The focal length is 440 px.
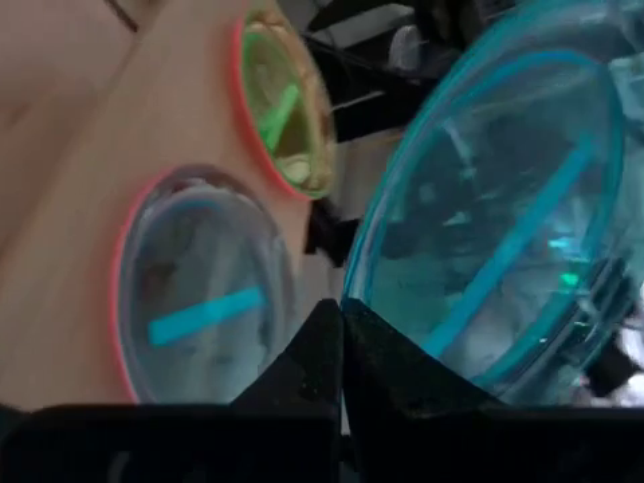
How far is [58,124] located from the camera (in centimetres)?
34.0

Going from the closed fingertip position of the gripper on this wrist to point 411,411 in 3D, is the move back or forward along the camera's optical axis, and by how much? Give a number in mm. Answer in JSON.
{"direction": "back", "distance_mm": 52}

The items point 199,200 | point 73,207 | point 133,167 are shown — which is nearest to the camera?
point 73,207

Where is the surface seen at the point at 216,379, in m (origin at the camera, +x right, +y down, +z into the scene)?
(-0.058, 0.076, 0.235)

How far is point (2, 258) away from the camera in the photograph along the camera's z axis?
151 millimetres

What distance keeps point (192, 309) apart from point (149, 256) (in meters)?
0.04

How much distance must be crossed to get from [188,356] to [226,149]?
0.14m

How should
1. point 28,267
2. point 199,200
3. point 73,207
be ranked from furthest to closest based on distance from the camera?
point 199,200 > point 73,207 > point 28,267

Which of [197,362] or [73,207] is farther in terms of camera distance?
[197,362]

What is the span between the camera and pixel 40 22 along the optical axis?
339 mm

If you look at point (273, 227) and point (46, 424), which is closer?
point (46, 424)

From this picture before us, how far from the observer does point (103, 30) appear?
0.40m

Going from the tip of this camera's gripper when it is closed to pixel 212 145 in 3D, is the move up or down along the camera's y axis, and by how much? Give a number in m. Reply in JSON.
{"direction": "up", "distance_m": 0.081}

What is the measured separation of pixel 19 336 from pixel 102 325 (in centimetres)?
3.3

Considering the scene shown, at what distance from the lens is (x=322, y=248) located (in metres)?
0.78

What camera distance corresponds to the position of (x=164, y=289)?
0.21 metres

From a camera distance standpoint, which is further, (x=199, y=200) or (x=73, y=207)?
(x=199, y=200)

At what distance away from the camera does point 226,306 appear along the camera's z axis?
0.26 m

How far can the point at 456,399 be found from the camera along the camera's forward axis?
60 millimetres

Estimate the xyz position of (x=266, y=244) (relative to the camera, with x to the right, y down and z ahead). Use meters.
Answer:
(-0.039, 0.002, 0.306)

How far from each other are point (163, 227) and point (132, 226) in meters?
0.03

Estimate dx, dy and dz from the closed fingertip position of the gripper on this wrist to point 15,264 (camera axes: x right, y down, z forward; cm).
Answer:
(-11.5, -1.2, 4.0)

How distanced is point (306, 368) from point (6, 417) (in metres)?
0.10

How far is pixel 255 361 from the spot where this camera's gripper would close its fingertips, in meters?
0.18

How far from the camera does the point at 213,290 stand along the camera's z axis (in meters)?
0.25

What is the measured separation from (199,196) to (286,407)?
8.38 inches

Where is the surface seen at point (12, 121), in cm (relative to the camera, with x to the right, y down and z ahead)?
(-22.6, -8.8, 30.6)
